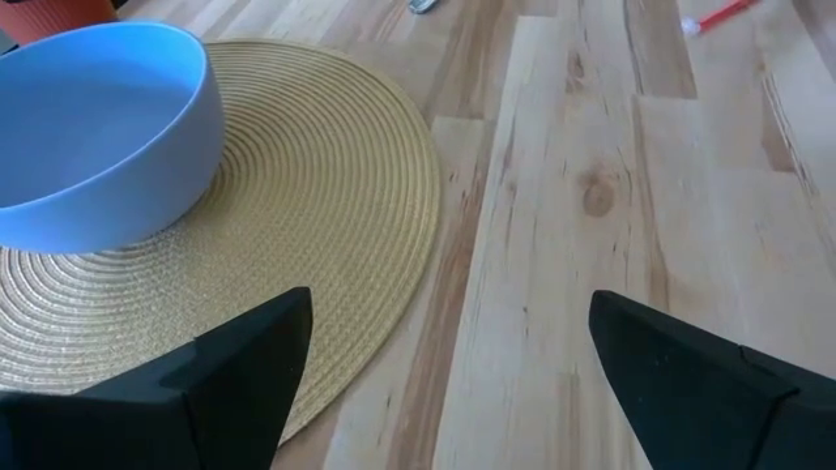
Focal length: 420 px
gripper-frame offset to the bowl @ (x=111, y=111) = Left 211 mm, up 41 mm, forward 185 mm
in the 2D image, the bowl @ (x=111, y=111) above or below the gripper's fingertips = Above
